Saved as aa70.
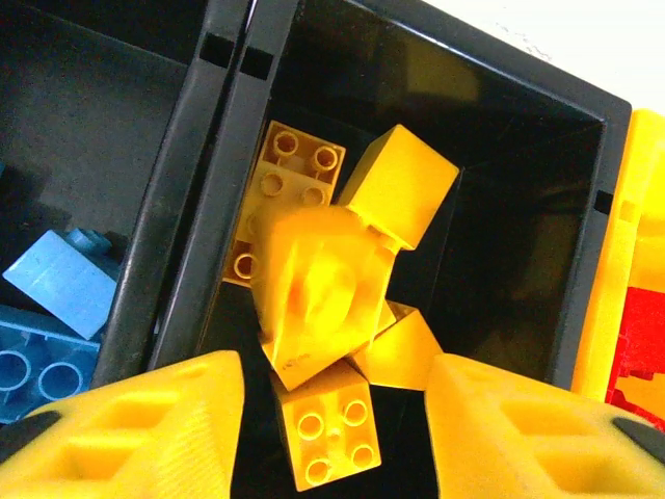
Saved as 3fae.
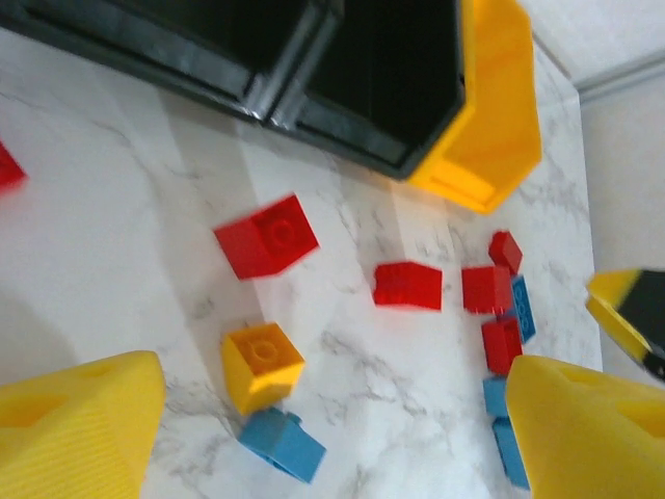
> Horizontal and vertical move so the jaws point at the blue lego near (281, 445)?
Left: 26 mm, down: 108 mm.
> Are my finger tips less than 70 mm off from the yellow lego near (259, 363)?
No.
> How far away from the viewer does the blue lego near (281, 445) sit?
197 mm.
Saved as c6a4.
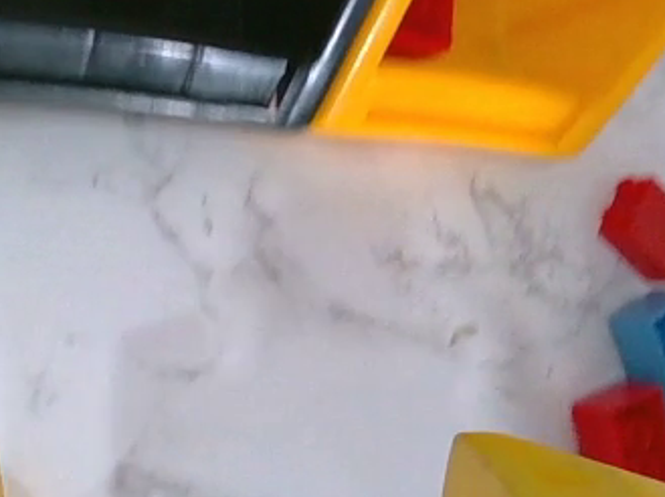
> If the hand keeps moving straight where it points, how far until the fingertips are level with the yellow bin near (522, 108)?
199 mm.
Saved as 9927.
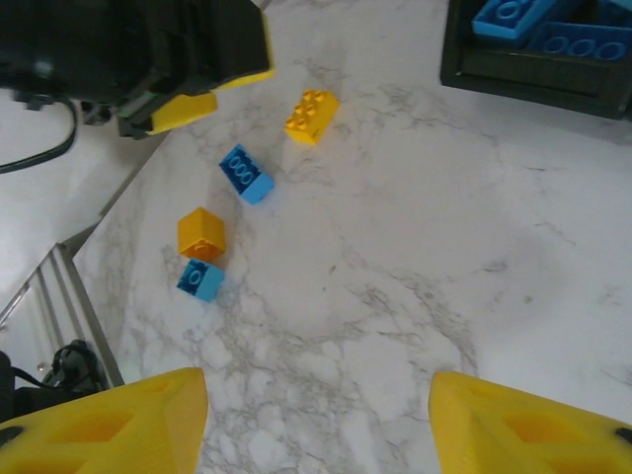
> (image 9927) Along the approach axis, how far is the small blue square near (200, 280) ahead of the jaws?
226 mm.
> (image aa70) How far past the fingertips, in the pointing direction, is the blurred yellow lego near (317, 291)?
44 mm.
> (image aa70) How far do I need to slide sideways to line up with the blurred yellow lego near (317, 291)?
Left: 6 mm.
